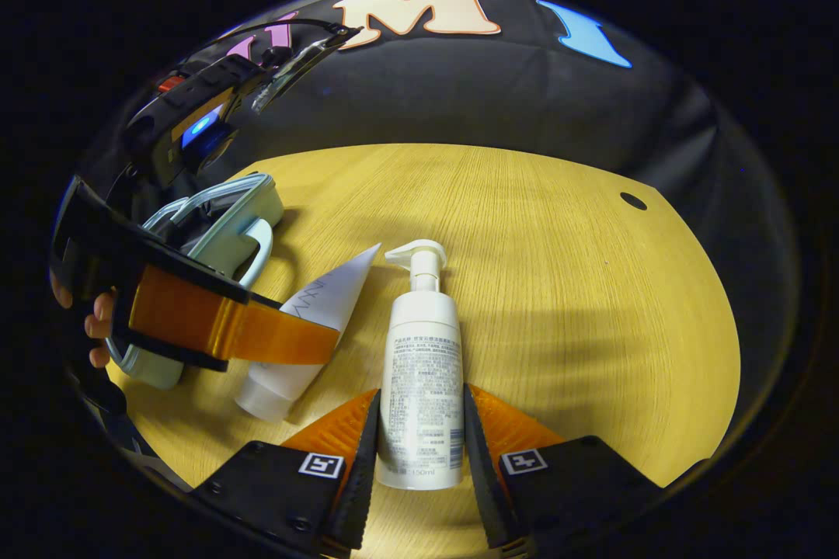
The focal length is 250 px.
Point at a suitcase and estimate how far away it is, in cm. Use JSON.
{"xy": [236, 225], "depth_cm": 18.6}
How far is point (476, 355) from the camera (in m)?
0.157
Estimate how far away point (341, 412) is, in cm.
10.2
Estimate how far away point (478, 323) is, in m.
0.173
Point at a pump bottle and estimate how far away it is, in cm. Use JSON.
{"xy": [420, 373], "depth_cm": 11.4}
